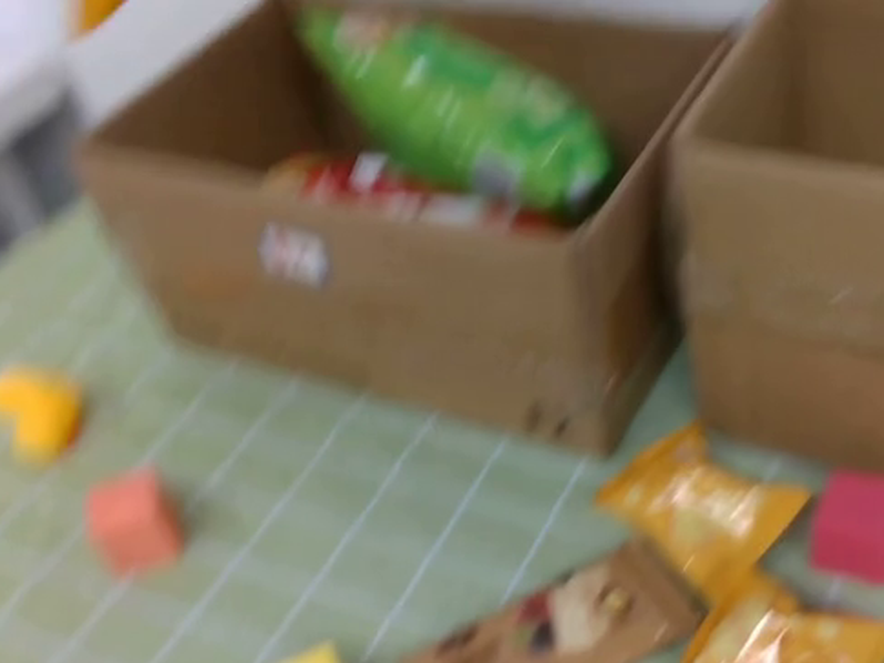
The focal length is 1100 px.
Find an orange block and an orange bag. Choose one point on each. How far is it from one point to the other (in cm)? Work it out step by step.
Orange block: pixel (133, 520), depth ~ 55.9 cm
Orange bag: pixel (708, 518), depth ~ 54.0 cm
Gap across the image ~ 28.7 cm
Depth gap = 55.9 - 54.0 = 1.9 cm
Distance = sqrt(gap across the image**2 + depth gap**2) = sqrt(28.7**2 + 1.9**2) = 28.8 cm
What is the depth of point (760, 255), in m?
0.48
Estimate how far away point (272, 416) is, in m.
0.65
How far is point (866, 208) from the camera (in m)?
0.44
